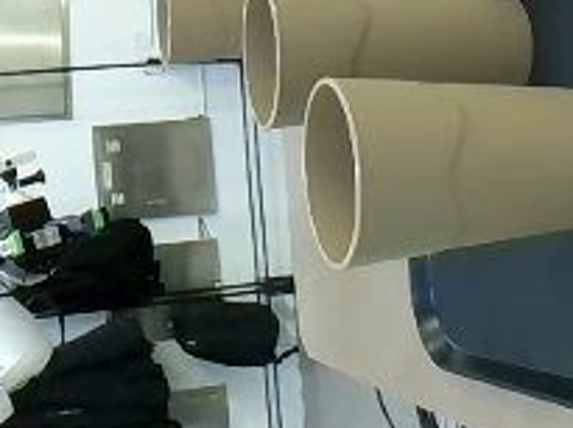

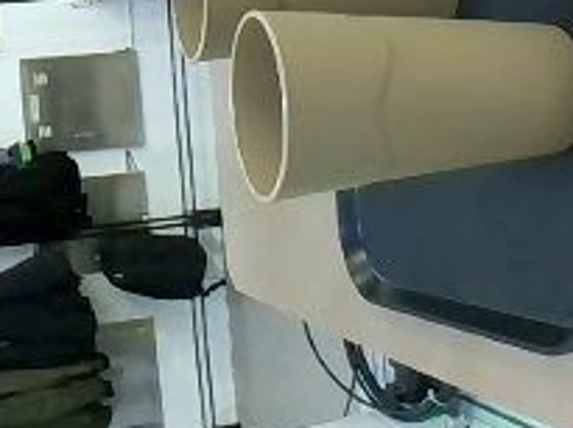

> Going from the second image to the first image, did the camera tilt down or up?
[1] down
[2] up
2
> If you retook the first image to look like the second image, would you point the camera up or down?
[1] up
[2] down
2
